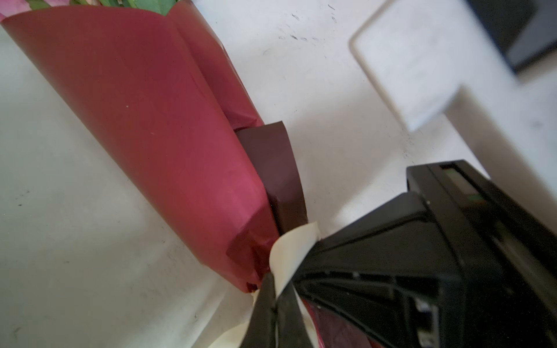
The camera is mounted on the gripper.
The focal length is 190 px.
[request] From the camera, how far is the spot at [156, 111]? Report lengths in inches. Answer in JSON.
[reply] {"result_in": 3.9}
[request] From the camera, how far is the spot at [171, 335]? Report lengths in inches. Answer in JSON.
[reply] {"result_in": 5.5}
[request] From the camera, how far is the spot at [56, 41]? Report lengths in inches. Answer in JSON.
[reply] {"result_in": 3.3}
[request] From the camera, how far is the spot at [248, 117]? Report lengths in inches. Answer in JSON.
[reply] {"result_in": 5.3}
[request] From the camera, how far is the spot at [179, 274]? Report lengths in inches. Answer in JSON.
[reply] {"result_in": 6.0}
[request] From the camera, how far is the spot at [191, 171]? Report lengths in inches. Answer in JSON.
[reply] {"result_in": 4.1}
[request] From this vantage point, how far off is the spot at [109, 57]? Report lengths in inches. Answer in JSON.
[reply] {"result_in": 3.6}
